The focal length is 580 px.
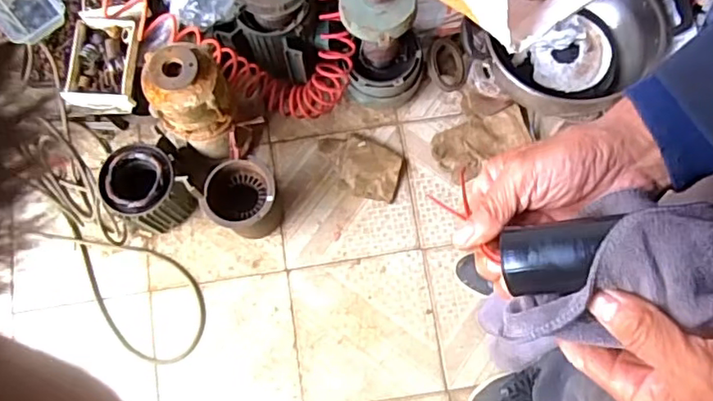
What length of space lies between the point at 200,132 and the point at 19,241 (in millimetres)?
488

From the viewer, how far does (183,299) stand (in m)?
1.274

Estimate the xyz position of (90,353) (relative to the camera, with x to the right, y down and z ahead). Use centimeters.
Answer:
(-55.4, 31.8, 120.3)

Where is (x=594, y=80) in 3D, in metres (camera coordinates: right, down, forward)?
(0.490, -0.247, 1.190)

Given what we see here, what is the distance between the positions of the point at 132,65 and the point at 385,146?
1.868ft

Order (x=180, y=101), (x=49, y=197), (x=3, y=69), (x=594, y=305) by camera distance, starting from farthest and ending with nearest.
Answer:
1. (x=49, y=197)
2. (x=3, y=69)
3. (x=180, y=101)
4. (x=594, y=305)

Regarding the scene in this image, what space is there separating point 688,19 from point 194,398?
1.240 metres

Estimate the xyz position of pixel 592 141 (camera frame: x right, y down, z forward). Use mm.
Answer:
(137, -35, 336)

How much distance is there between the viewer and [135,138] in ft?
4.594

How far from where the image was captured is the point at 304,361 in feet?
4.030

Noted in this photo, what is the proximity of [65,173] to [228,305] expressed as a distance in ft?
1.575

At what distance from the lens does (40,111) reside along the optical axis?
1258mm

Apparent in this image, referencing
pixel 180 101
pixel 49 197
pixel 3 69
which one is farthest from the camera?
pixel 49 197

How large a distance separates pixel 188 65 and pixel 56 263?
579 mm

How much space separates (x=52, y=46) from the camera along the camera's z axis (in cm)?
116.2

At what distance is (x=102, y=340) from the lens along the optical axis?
1.225 m

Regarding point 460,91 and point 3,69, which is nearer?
point 3,69

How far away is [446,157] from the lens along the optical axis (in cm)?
132.9

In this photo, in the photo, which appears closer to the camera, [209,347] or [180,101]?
[180,101]

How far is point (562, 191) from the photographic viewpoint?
34.5 cm

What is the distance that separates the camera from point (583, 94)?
1171mm

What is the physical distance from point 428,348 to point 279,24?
76.4cm

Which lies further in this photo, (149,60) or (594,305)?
(149,60)
